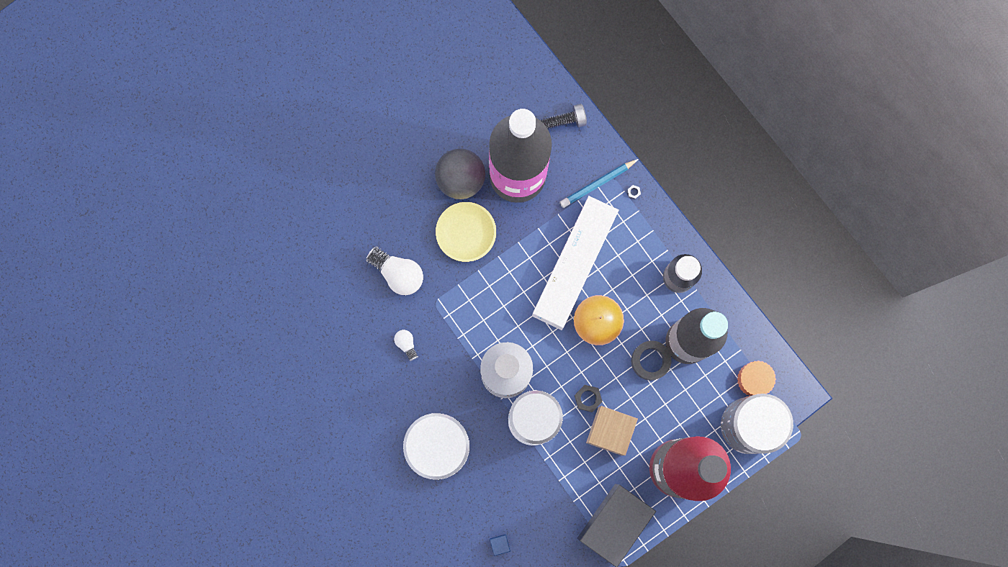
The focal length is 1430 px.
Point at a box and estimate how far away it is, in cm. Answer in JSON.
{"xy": [574, 262], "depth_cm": 187.1}
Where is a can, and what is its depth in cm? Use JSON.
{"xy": [436, 446], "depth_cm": 184.2}
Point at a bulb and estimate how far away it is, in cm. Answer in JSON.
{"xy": [406, 343], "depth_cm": 187.2}
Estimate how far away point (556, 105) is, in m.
1.936
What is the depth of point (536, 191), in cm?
188.3
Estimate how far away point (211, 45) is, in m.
1.942
